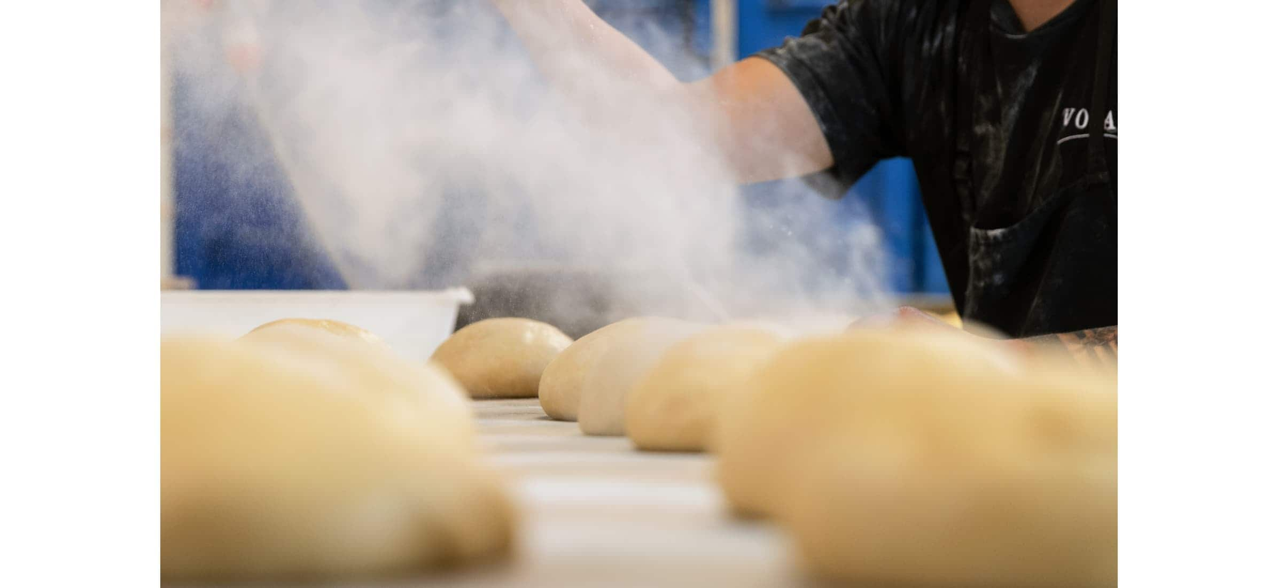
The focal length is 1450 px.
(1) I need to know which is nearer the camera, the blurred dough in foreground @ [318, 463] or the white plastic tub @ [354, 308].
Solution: blurred dough in foreground
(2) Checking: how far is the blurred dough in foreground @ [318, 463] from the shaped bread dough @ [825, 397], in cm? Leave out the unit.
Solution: 31.6
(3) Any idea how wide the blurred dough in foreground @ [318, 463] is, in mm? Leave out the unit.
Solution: 146
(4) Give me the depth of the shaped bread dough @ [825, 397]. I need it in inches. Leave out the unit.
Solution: 36.1
